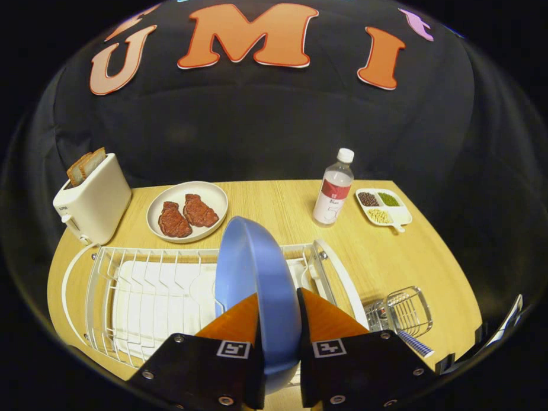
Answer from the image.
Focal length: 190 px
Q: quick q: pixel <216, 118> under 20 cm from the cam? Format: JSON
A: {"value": false}
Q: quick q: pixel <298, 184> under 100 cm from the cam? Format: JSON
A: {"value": true}
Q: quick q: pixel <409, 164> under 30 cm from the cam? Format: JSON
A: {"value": false}
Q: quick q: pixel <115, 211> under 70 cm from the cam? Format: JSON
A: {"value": true}
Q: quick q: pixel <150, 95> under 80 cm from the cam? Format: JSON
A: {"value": true}
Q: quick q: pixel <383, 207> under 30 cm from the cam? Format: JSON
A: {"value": false}
